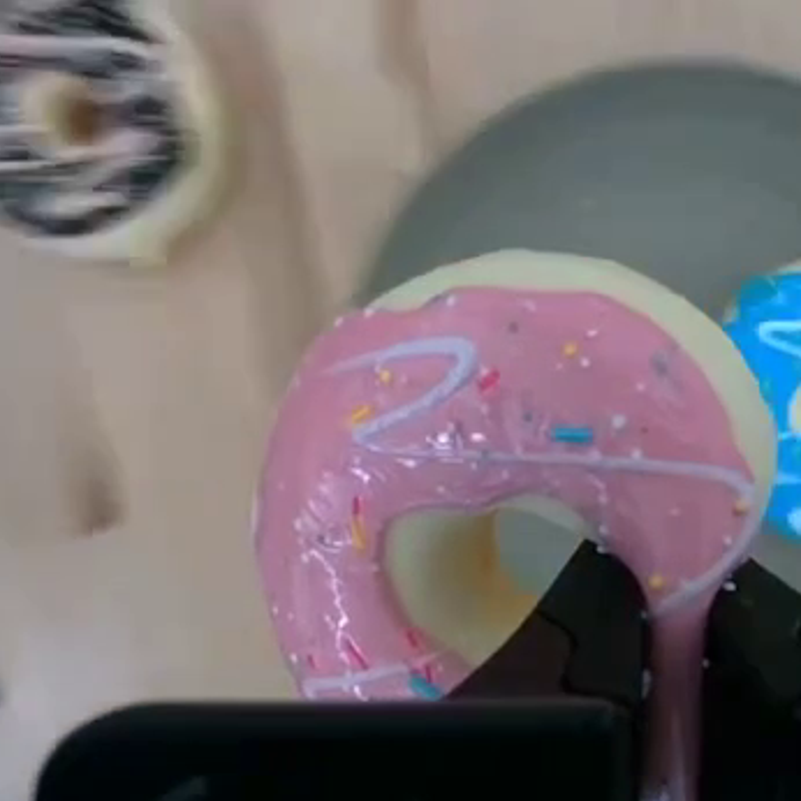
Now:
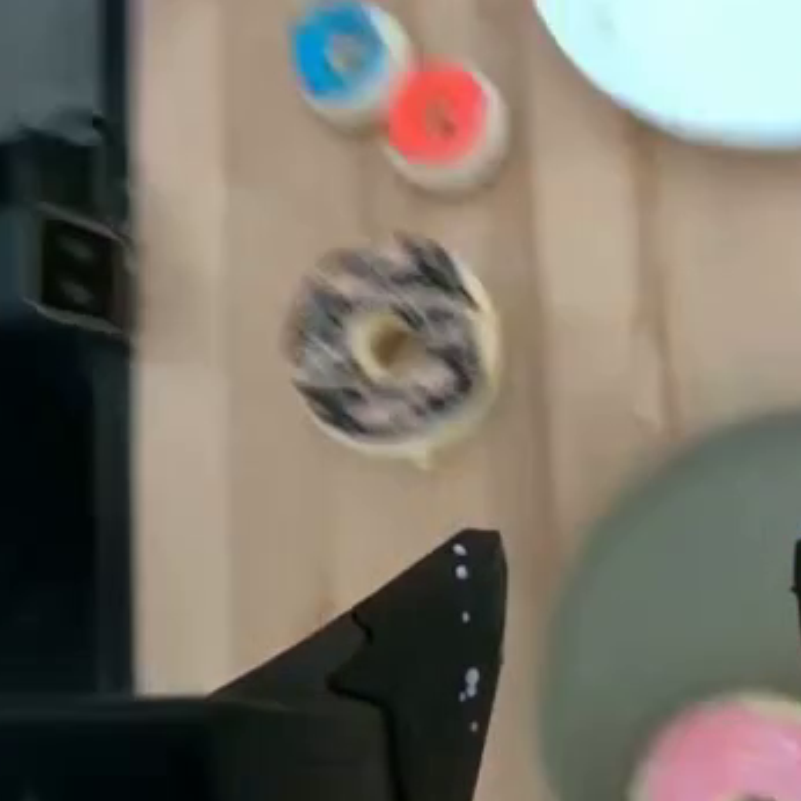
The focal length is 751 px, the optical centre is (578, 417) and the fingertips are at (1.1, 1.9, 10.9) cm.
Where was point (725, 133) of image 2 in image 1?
out of view
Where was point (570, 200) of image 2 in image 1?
out of view
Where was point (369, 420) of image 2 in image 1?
[68, 211]
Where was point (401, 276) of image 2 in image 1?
[53, 14]
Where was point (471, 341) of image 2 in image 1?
[165, 89]
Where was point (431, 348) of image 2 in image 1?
[119, 108]
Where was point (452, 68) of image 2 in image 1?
out of view
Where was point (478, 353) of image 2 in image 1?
[179, 103]
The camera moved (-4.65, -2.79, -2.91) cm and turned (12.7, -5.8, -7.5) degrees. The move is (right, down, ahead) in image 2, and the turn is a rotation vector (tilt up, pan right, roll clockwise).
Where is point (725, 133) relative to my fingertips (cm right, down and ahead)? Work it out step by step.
In image 1: out of view, so can't triangulate
Depth by eye ≈ 27.0 cm
Right of the camera = (x − centre x) × depth ÷ focal length = (725 − 578) × 27.0 ÷ 751 = 5.3 cm
Down from the camera = (y − centre y) × depth ÷ focal length = (133 − 417) × 27.0 ÷ 751 = -10.2 cm
From the fingertips = (right, down, depth) − fingertips = (5.3, -10.2, 27.0) − (1.1, 1.9, 10.9) = (4.2, -12.1, 16.1) cm
Would closing now pinch that exact spot? no
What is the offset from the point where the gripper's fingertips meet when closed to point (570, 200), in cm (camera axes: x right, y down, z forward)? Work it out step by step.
In image 1: out of view, so can't triangulate
Depth by eye ≈ 29.3 cm
Right of the camera = (x − centre x) × depth ÷ focal length = (570 − 578) × 29.3 ÷ 751 = -0.3 cm
Down from the camera = (y − centre y) × depth ÷ focal length = (200 − 417) × 29.3 ÷ 751 = -8.5 cm
From the fingertips = (right, down, depth) − fingertips = (-0.3, -8.5, 29.3) − (1.1, 1.9, 10.9) = (-1.4, -10.4, 18.4) cm
Would closing now pinch that exact spot? no
